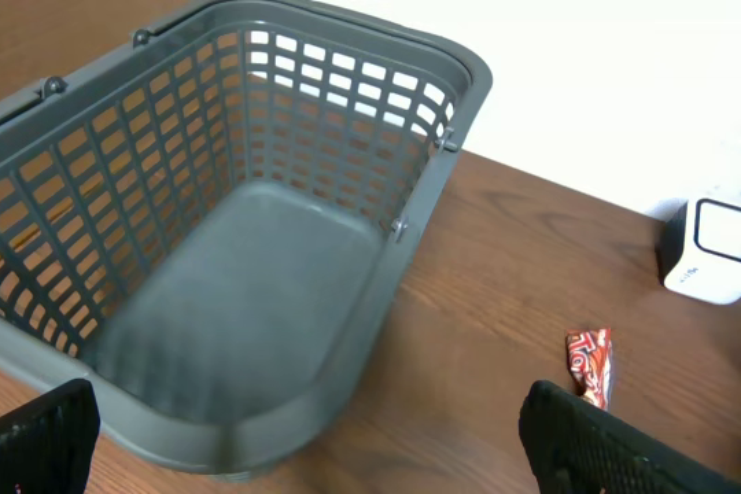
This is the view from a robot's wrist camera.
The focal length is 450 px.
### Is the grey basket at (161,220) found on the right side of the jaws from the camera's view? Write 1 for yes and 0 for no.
0

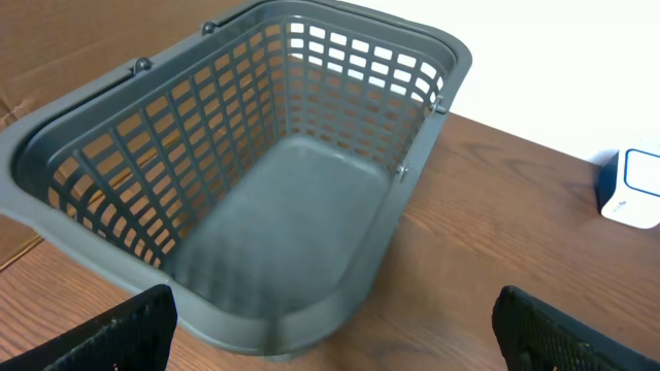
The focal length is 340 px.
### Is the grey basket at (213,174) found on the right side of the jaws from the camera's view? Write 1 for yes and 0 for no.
0

